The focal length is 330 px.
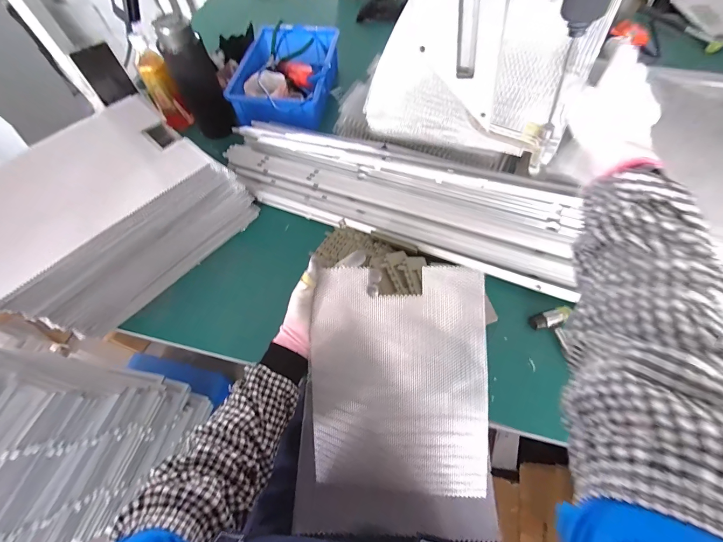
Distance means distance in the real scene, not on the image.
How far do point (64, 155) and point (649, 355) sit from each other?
0.780m

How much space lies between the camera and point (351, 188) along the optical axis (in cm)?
62.8

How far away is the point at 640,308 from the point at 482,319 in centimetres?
21.7

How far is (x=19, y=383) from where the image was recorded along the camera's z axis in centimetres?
41.9

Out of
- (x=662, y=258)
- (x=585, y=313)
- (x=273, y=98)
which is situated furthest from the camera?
(x=273, y=98)

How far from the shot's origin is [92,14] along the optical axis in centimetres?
165.8

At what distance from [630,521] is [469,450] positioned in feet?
0.904

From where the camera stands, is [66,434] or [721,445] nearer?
[721,445]

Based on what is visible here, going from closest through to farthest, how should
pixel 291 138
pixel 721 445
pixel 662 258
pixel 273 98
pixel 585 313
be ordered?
pixel 721 445 < pixel 662 258 < pixel 585 313 < pixel 291 138 < pixel 273 98

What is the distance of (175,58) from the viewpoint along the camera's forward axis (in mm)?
645

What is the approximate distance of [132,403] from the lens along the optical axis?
0.609m

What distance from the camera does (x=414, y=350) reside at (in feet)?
1.586

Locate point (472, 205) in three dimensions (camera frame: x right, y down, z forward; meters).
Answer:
(0.193, -0.113, 0.570)

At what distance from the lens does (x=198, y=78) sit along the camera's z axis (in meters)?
0.688

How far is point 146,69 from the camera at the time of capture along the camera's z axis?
68.5 centimetres

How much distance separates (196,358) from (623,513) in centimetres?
146.6

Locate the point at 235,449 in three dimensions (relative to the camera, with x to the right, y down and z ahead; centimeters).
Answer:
(-15.1, 21.4, 38.5)

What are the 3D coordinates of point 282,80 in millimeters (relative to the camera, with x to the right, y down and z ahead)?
(-178, -426, 733)

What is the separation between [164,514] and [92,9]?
2354mm

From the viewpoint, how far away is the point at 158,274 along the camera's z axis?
555 millimetres

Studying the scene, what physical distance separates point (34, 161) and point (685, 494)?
838 millimetres

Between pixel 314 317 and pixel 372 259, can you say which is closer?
pixel 314 317

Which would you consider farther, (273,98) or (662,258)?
(273,98)
